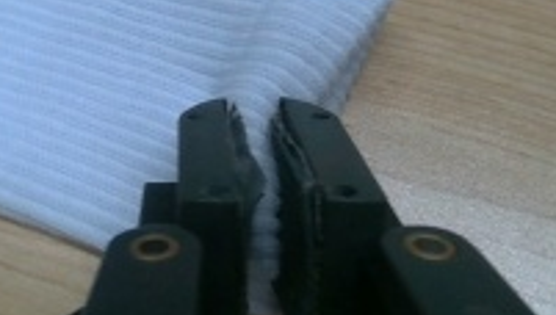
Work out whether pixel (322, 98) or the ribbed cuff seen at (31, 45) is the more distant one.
The ribbed cuff seen at (31, 45)
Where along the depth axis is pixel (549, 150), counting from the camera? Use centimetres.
12.1 cm
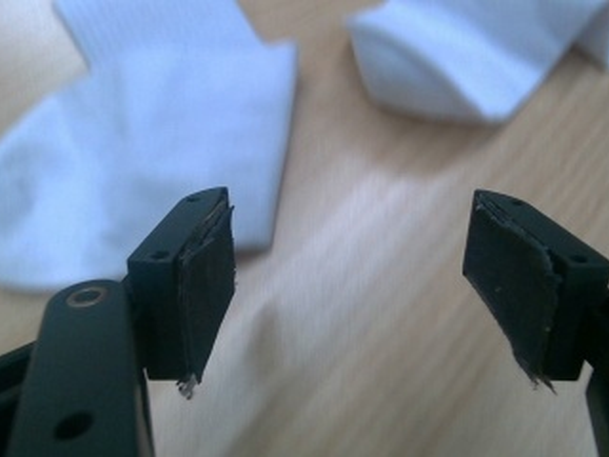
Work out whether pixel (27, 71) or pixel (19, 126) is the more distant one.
Pixel (27, 71)
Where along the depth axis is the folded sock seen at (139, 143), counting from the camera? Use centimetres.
14.8 cm
